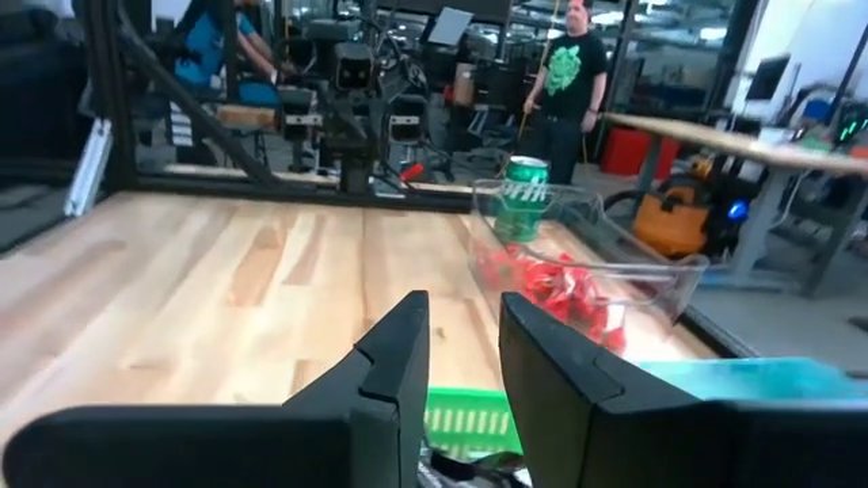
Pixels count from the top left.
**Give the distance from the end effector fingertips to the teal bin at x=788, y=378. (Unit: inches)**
roughly 13.3 in

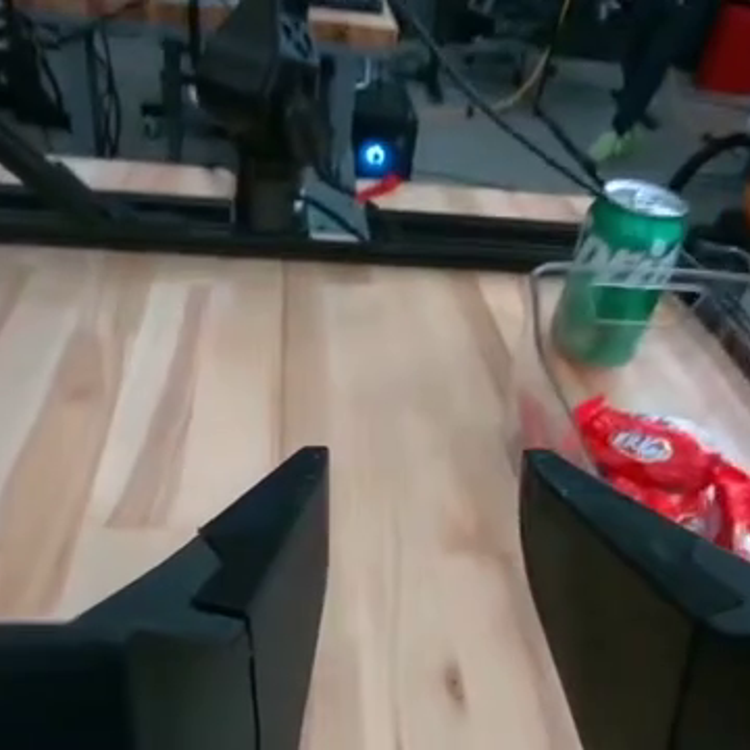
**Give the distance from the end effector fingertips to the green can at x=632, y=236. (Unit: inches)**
roughly 14.6 in

